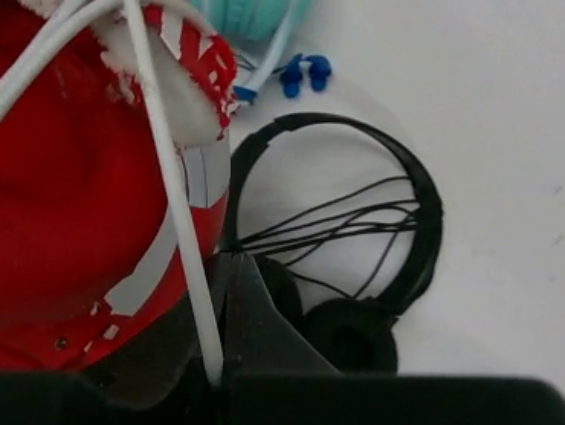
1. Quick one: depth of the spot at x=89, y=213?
Looks like 4.9 in.
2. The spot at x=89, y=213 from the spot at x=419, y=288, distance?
The distance is about 12.7 in.
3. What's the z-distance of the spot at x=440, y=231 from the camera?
Close to 16.1 in.
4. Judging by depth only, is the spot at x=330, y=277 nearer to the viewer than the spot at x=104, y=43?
No.
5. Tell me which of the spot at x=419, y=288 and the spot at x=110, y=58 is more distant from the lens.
The spot at x=419, y=288 is the farther one.
